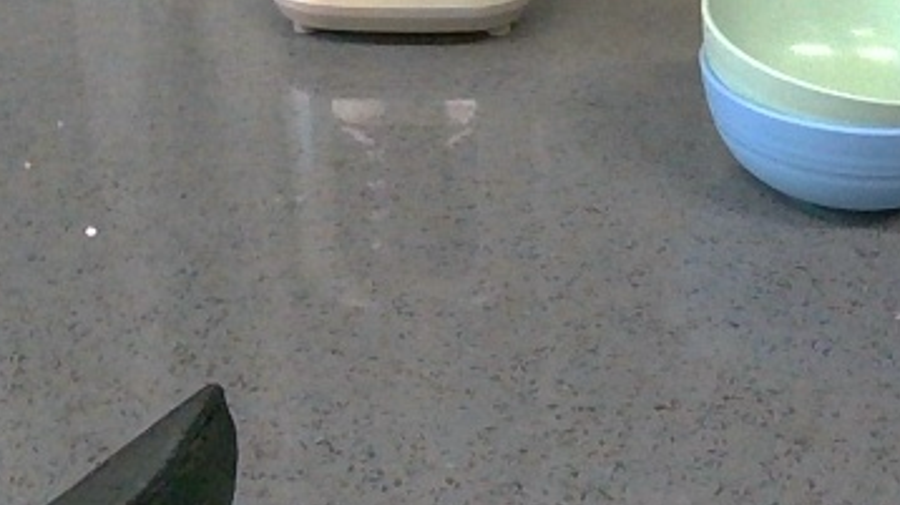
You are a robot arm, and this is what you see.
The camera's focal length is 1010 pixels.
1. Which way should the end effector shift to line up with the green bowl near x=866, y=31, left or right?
Right.
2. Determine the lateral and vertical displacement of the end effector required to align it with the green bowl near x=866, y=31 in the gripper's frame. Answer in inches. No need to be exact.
6 inches right, then 4 inches down.
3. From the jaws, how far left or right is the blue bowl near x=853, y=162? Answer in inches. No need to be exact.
4 inches right.
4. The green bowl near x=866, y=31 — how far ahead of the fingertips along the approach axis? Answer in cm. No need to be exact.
39 centimetres.
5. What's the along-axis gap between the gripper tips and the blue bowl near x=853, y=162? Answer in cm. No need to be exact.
27 centimetres.
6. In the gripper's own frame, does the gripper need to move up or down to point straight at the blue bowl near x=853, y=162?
Down.
